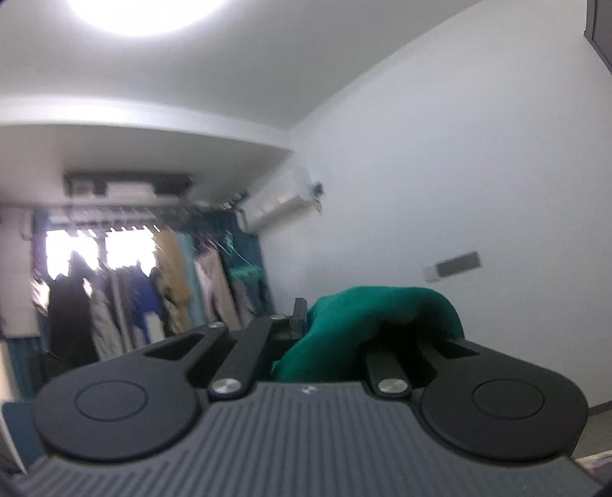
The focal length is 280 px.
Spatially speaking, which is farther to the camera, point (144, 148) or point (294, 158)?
point (294, 158)

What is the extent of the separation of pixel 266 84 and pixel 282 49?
11.46 inches

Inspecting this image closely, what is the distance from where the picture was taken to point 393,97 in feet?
5.34

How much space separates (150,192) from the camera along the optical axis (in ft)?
5.82

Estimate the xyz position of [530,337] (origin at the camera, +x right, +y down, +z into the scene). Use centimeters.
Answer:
(114.4, 50.0, 108.4)

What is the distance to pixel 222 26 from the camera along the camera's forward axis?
108.4cm

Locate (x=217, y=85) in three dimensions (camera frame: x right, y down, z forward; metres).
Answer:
(-0.572, -0.952, 1.478)

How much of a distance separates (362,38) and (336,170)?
95.8cm

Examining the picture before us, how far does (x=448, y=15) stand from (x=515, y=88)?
729 millimetres

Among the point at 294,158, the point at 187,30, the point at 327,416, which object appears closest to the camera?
the point at 327,416

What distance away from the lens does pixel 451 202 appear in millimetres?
1421

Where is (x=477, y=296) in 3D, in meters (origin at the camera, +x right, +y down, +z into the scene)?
(0.896, 0.298, 1.321)

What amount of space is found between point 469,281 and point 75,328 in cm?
226.1

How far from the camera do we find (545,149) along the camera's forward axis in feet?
3.29

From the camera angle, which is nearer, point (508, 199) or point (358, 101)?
point (508, 199)

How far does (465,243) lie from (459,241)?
3.3 centimetres

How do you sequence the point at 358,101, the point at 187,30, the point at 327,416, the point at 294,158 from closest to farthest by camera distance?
the point at 327,416 → the point at 187,30 → the point at 358,101 → the point at 294,158

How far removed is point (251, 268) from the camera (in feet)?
6.97

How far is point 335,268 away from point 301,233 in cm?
42.7

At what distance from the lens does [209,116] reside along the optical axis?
1.67m

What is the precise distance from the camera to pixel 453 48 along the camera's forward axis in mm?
1293

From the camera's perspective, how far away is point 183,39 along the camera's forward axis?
3.505 feet

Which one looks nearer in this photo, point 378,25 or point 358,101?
point 378,25
